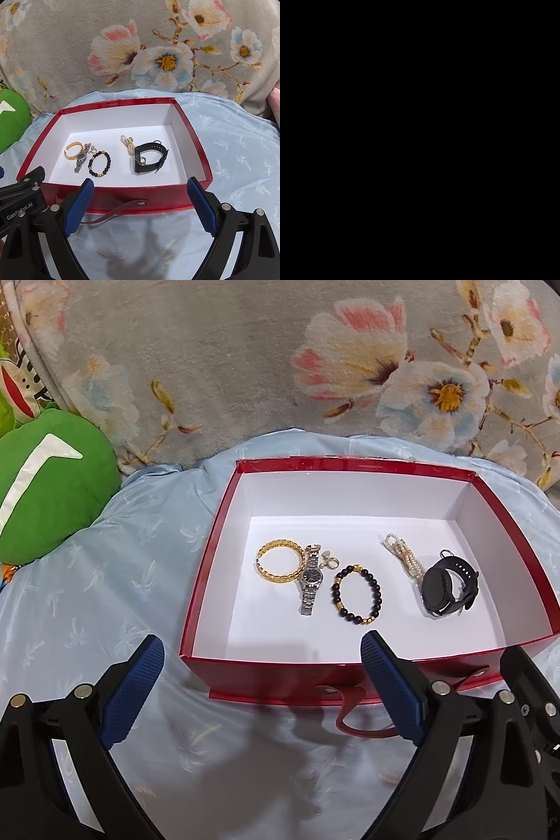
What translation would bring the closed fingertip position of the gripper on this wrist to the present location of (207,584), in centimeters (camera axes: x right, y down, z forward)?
(-4.6, -1.6, 6.9)

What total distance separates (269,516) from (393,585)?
0.616ft

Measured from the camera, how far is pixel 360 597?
0.887ft

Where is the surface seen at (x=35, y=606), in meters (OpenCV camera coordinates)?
(-0.371, 0.072, 0.272)

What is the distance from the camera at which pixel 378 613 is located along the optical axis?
0.827 ft

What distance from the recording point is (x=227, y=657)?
0.770 feet

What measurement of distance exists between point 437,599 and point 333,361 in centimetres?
34.3

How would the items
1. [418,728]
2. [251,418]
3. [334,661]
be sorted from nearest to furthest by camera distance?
[418,728] → [334,661] → [251,418]

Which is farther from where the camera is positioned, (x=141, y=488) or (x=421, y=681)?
(x=141, y=488)

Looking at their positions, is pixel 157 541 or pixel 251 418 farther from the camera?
pixel 251 418

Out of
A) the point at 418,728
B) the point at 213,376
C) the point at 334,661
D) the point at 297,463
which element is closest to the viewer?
the point at 418,728

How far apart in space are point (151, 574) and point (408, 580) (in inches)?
12.29

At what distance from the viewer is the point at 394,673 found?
0.256ft

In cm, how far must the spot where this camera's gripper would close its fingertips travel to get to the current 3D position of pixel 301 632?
12.8

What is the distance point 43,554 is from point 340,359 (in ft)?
1.995

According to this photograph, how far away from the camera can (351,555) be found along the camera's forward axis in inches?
12.22

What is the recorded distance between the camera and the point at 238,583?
291mm

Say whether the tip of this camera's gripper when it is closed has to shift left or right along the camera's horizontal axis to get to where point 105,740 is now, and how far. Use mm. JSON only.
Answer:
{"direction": "left", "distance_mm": 36}

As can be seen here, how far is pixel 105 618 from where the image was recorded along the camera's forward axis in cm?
26.3

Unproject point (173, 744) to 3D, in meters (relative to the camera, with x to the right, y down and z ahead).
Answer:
(-0.088, 0.160, 0.174)

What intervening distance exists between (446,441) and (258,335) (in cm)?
37.4

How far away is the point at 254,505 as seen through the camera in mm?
352

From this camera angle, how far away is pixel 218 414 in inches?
15.39

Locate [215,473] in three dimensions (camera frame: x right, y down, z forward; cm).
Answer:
(-10.5, -14.2, 40.9)

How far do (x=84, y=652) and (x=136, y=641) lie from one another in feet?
0.248

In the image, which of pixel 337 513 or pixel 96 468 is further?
pixel 96 468

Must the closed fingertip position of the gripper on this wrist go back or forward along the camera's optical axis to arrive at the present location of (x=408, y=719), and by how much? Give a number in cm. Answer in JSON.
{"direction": "back", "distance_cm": 6.8}
